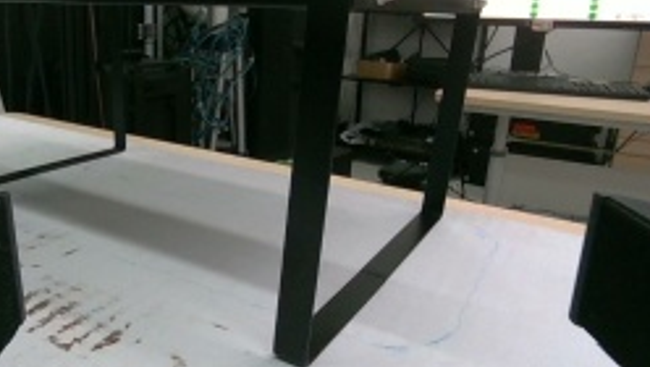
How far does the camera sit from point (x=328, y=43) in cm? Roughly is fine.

19 centimeters.

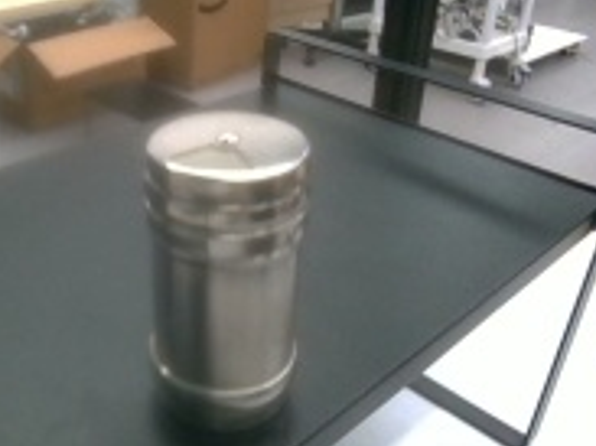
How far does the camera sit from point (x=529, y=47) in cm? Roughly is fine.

311 centimeters.

